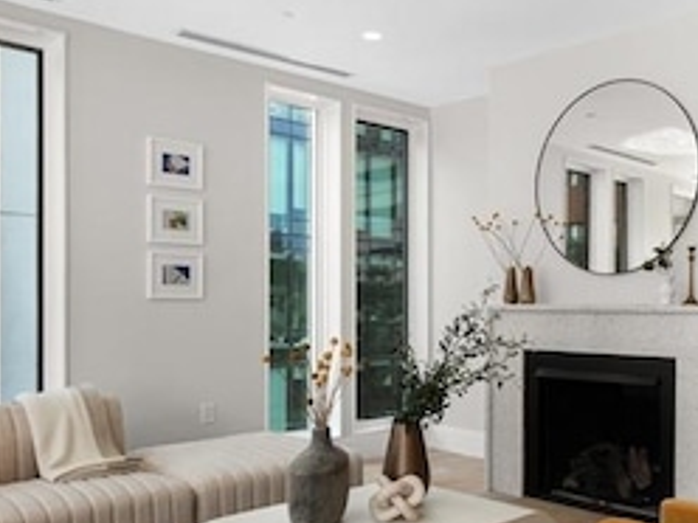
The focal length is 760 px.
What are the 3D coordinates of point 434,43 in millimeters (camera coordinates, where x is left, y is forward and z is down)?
(-549, 4612, -1288)

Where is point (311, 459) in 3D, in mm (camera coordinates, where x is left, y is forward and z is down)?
(106, 2530, 659)

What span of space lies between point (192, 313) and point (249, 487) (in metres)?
1.60

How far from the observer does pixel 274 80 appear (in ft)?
17.4

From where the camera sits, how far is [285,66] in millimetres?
5228

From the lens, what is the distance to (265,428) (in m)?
5.13

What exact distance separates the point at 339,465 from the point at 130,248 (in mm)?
2530

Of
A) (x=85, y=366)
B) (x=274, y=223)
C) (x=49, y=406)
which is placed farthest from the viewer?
(x=274, y=223)

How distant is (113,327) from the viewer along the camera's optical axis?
15.0 feet

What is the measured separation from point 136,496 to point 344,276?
265 cm

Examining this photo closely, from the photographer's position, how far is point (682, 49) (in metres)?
3.88

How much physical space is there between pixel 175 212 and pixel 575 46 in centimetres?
257

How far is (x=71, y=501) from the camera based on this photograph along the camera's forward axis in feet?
10.3

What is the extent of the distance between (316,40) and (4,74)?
5.45 feet

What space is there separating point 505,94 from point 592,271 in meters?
1.33

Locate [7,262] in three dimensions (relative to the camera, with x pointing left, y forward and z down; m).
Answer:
(1.76, 4.46, 0.03)

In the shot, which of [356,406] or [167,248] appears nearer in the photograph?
[167,248]

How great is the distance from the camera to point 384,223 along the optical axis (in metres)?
5.98

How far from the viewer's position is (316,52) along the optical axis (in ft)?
16.1

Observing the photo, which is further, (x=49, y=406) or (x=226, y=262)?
(x=226, y=262)

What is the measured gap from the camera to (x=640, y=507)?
384cm

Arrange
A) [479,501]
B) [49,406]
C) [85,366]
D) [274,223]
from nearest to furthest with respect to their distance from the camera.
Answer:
[479,501]
[49,406]
[85,366]
[274,223]

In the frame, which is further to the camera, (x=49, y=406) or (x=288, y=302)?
(x=288, y=302)
